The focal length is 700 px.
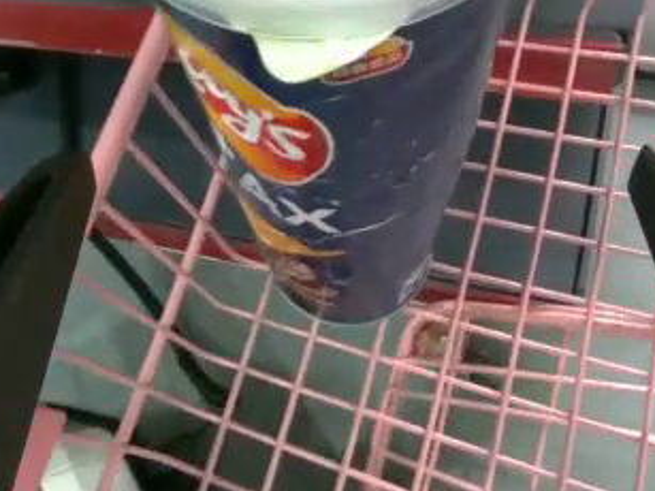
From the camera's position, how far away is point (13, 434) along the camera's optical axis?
0.091 meters

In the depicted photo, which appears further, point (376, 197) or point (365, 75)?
point (376, 197)

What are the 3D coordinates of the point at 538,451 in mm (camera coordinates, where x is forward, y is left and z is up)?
(759, -221, -215)

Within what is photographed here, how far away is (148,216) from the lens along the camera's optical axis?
90.3 centimetres

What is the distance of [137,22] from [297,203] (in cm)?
40.4

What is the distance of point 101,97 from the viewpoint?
945mm

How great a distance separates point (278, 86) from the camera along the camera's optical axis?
103mm

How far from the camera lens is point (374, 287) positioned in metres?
0.220

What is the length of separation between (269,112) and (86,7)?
18.12 inches

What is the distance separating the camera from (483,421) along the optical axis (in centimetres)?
82.6

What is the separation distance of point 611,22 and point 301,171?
0.331m

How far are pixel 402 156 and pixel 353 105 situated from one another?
0.028m

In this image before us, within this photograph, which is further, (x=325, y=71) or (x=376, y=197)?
(x=376, y=197)

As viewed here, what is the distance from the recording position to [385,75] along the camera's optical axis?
0.334ft

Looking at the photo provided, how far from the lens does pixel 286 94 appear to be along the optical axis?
106 millimetres

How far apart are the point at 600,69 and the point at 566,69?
0.019m

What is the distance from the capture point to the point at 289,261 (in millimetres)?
206

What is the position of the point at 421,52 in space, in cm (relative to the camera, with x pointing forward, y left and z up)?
(10.0, -1.4, 2.8)

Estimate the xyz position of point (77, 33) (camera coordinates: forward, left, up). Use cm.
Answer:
(53.2, 19.5, 16.6)

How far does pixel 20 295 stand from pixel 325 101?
0.052m
